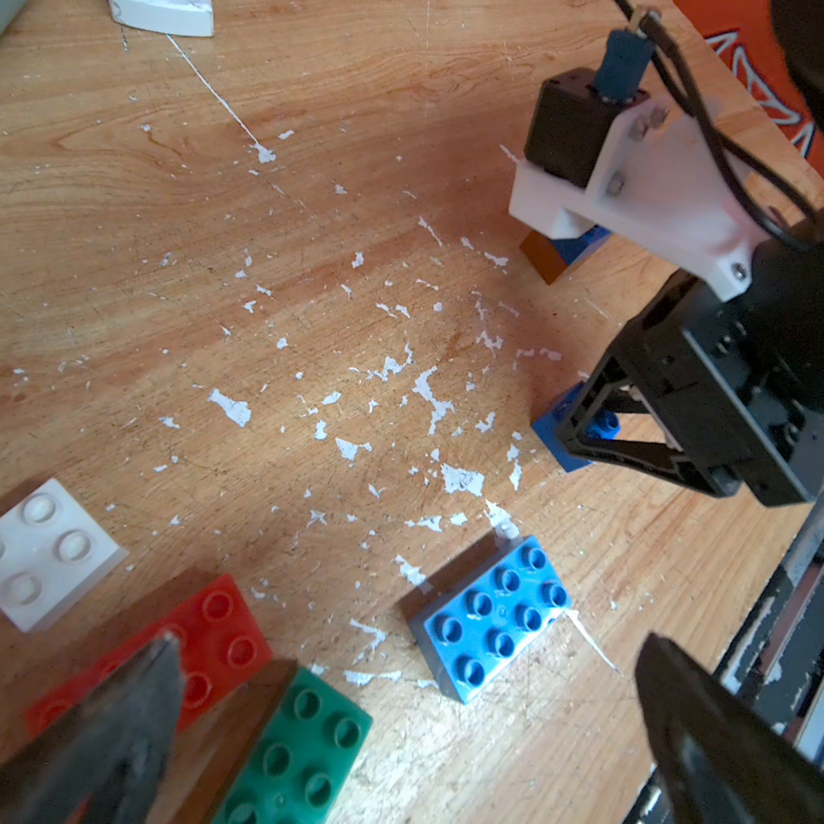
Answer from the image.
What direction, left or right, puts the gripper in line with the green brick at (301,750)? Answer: Left.
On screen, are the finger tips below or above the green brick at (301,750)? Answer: Above.
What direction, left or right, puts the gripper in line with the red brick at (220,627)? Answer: Left.
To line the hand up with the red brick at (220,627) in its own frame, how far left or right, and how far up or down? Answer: Left 0.062 meters, down 0.047 meters.
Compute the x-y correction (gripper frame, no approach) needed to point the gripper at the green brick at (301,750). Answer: Left 0.033 meters, down 0.076 meters.
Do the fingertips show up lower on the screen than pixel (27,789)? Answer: No.
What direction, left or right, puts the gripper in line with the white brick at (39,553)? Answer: Left.
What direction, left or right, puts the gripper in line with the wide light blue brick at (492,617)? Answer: Right.
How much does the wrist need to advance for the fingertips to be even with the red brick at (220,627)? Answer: About 0.044 meters.
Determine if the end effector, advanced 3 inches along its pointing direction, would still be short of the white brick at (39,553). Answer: No.
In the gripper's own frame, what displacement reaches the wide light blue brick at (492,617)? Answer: Right 0.036 meters, down 0.071 meters, forward 0.067 meters.
